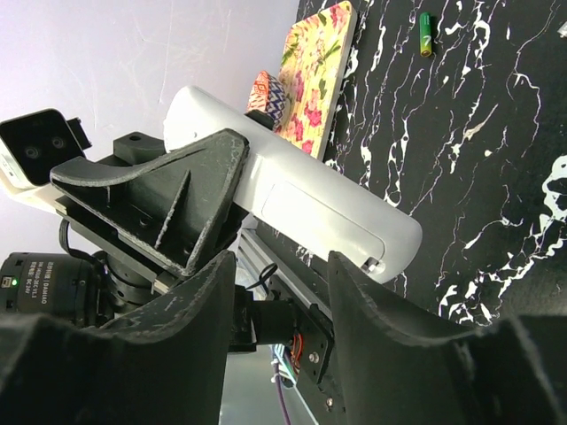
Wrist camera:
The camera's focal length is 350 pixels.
Q1. From the fingertips, how far forward (along the gripper axis) is the green battery @ x=426, y=40? Roughly is fine. Say it as you would aloud.
A1. Twenty-seven centimetres.

Q2. Which direction, left or right, aligns the end effector with the green battery @ x=426, y=40?
A2. Right.

